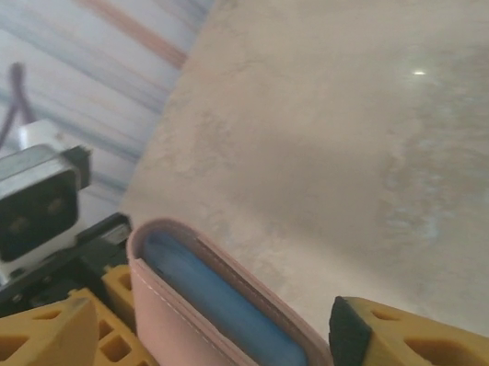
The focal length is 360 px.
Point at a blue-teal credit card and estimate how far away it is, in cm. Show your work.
Location: (214, 298)
Edges: (213, 325), (242, 296)
Size in pixels = sqrt((242 - 213)^2 + (325 - 296)^2) = 41 px
Actual size ≈ 1.3 cm
Depth = focal length * actual size / size in pixels = 360 * 1.3 / 41 = 11.4 cm
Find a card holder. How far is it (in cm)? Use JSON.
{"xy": [206, 365], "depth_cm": 11.1}
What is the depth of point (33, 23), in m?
0.61
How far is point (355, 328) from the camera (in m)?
0.08
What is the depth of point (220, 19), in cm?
65.9
